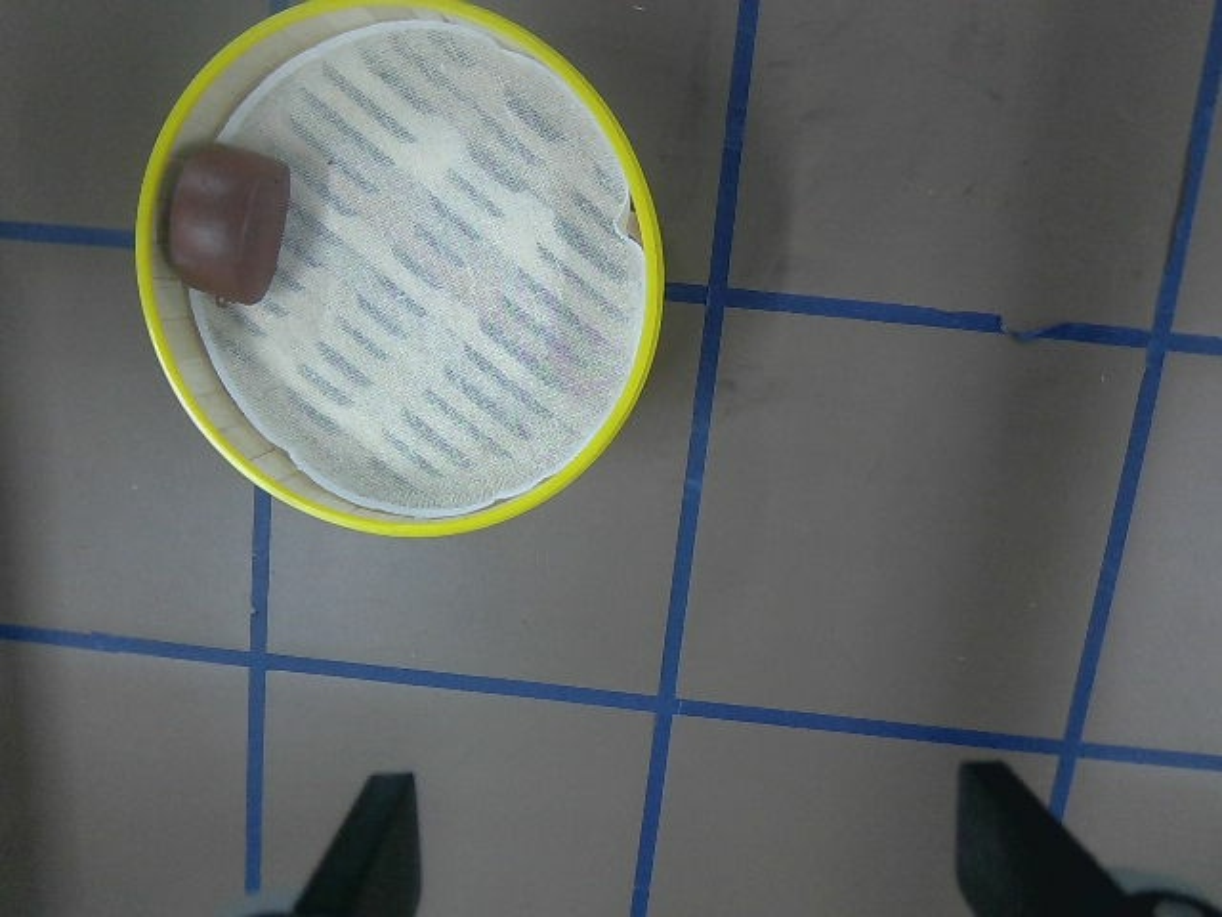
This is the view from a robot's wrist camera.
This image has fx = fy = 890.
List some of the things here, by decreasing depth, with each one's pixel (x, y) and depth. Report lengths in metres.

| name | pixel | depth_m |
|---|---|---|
| white patterned cloth | [453, 308] | 0.400 |
| yellow-rimmed round basket | [199, 117] | 0.375 |

